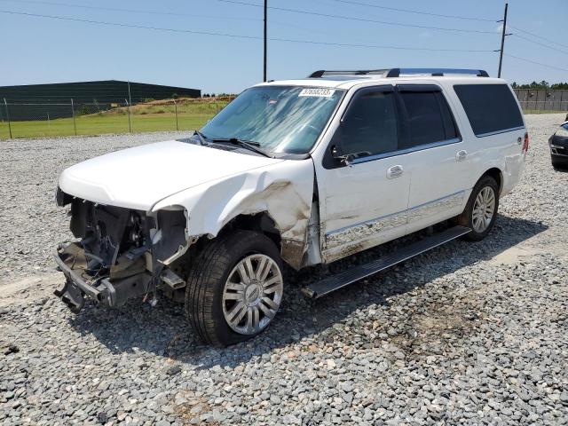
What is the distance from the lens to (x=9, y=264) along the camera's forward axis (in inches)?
209

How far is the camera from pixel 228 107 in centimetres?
520

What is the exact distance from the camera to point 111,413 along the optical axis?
2.95 metres

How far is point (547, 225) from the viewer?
709 centimetres

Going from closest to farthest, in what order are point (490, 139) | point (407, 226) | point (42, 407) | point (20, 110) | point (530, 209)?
1. point (42, 407)
2. point (407, 226)
3. point (490, 139)
4. point (530, 209)
5. point (20, 110)

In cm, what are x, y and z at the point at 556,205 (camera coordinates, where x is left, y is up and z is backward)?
(-475, 13, -827)

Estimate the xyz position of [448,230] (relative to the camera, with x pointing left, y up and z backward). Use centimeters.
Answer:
(-205, -22, -588)

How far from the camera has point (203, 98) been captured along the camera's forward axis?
4622cm

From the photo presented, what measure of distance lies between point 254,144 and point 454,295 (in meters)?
2.45

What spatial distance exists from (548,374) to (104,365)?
320cm

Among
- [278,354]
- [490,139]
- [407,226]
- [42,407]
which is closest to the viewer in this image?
[42,407]

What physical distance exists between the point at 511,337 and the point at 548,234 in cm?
340

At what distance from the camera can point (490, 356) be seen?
361cm

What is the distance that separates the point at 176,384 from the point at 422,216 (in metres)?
3.14

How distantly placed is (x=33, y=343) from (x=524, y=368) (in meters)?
3.74

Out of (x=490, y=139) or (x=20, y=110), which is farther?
(x=20, y=110)

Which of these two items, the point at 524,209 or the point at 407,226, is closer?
the point at 407,226

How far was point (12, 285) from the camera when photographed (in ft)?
15.6

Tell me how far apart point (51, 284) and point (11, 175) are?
7.28 meters

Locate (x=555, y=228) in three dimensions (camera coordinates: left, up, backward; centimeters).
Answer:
(-398, -23, -694)

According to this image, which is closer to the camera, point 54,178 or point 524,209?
point 524,209

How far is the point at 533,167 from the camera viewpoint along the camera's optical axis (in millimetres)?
12344

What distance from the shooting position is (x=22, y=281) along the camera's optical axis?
15.9ft
